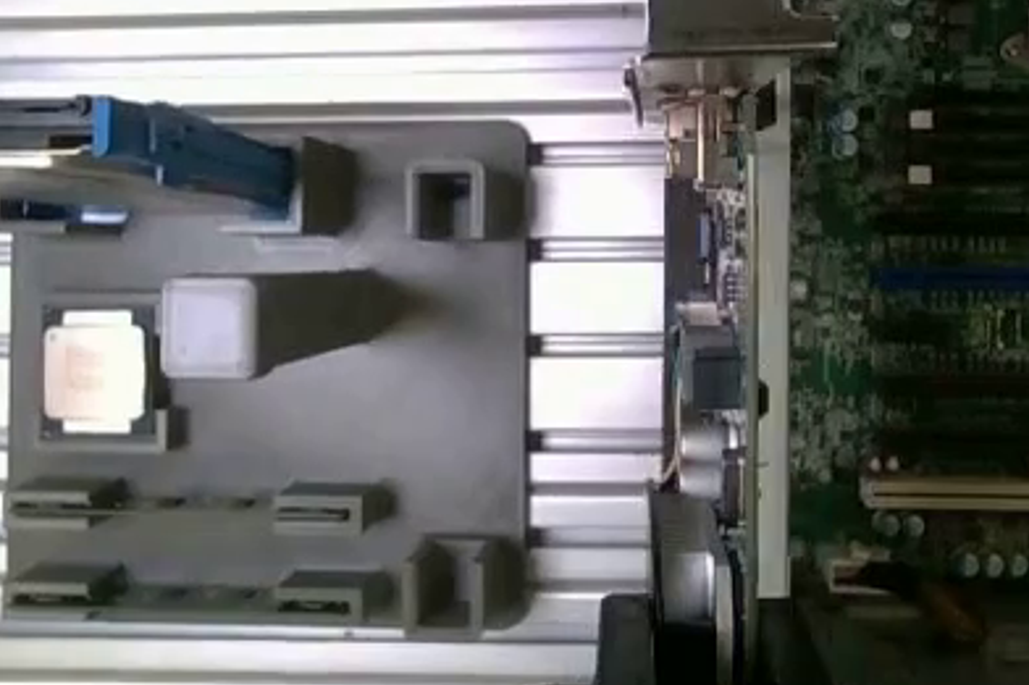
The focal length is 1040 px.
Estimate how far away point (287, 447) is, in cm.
42.3
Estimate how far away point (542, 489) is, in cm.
42.6
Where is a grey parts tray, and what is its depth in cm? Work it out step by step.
Pixel: (345, 484)
Edges: (10, 371), (525, 381)
Size in the image = √((525 − 10)² + (381 − 371)²) = 515 px
Physical size ≈ 21.7 cm
Depth = focal length × physical size ÷ size in the image = 1040 × 21.7 ÷ 515 = 43.8 cm
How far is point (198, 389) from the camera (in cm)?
42.6
